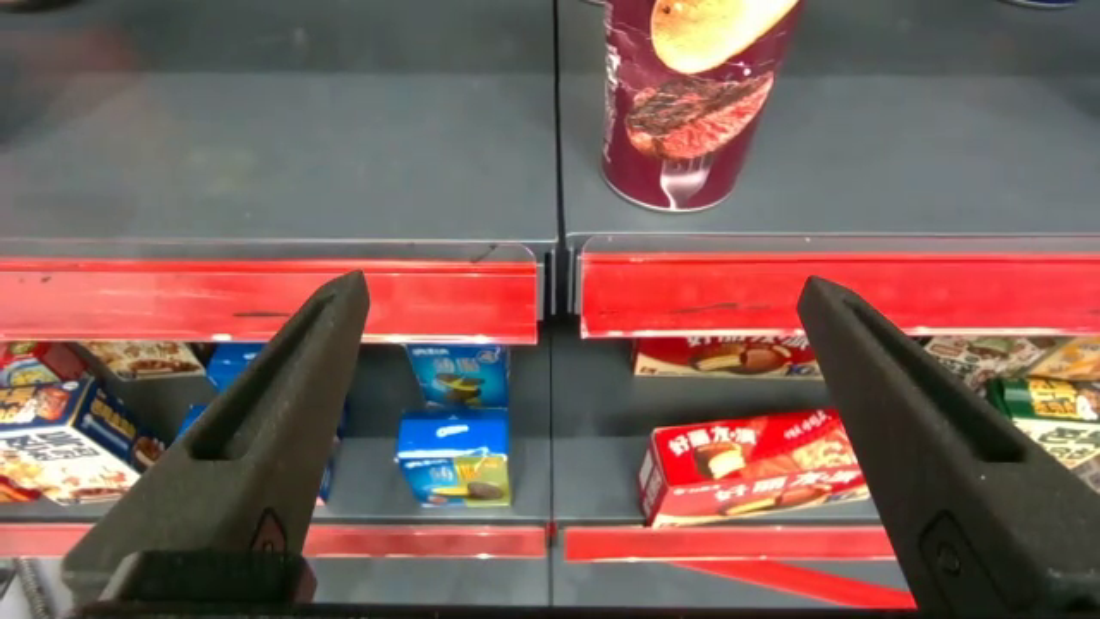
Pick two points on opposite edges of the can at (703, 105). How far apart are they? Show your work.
Physical span ≈ 6.1 cm
Edge pixels: (606, 104), (764, 106)
Apparent span = sqrt((764 - 606)^2 + (106 - 104)^2) = 158 px
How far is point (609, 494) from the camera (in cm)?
56.6
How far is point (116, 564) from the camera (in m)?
0.061
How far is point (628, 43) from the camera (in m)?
0.203
